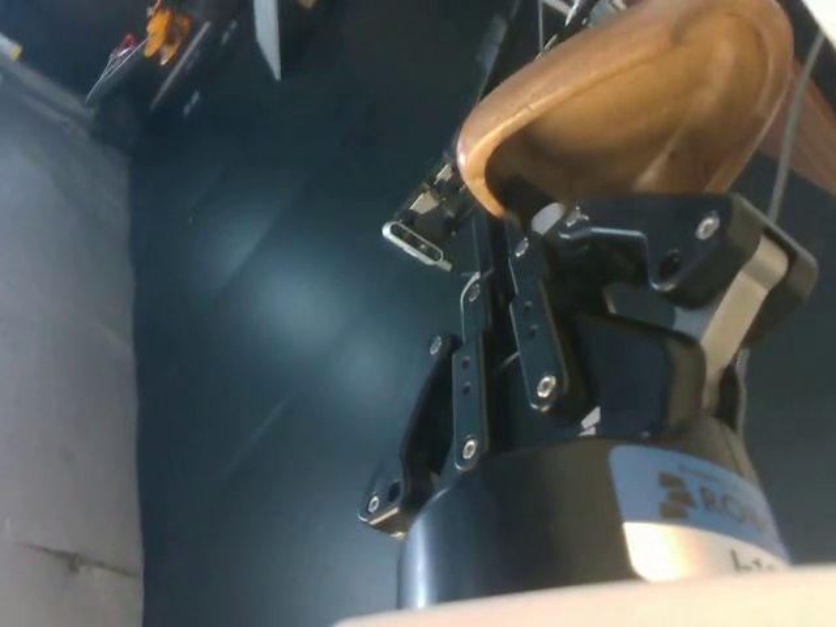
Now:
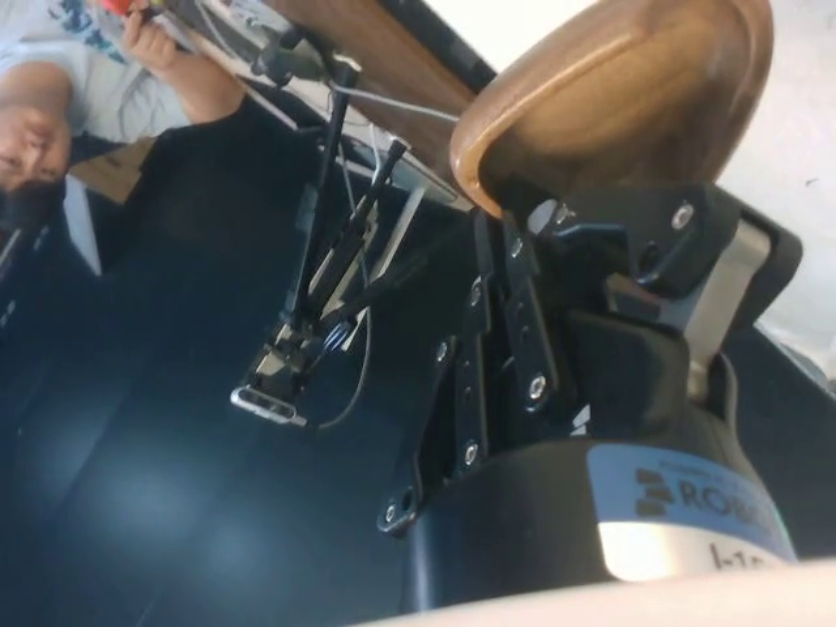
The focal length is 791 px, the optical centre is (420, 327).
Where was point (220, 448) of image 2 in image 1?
[366, 272]
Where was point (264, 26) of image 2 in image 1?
out of view
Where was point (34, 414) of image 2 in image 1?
[205, 206]
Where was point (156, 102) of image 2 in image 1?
out of view
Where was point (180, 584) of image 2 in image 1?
[313, 388]
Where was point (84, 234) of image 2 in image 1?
[269, 33]
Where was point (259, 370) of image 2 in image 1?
[413, 207]
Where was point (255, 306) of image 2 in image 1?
[421, 136]
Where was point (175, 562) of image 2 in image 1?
[312, 367]
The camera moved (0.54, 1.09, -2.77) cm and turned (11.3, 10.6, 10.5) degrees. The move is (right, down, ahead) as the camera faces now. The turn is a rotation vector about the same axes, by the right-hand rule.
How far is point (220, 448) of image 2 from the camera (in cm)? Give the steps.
In image 1: (366, 272)
Lens distortion: small
With the camera's turn undone = (366, 272) rotated by (-11.3, -10.6, -10.5) degrees = (220, 454)
Parallax in y = 454 - 448 = 6 px, too small to triangulate
Depth: about 212.0 cm
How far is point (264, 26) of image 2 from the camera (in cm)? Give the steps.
In image 1: out of view, so can't triangulate
Depth: about 101.1 cm
